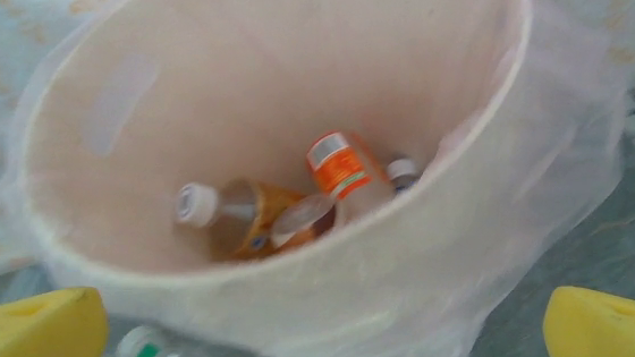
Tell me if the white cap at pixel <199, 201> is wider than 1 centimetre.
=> Yes.
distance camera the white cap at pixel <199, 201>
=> 32.5 centimetres.
